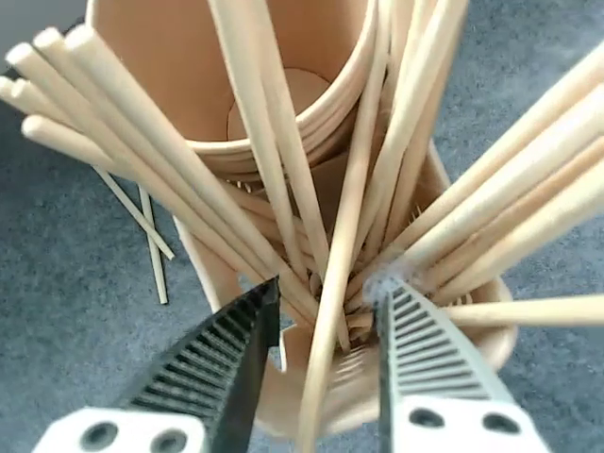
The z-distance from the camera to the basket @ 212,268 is 0.132 metres.
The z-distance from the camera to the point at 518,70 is 0.271 metres.
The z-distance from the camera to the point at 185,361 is 0.095 metres.
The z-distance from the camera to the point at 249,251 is 0.137 metres.
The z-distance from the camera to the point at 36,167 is 0.319 metres.
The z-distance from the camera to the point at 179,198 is 0.113 metres.
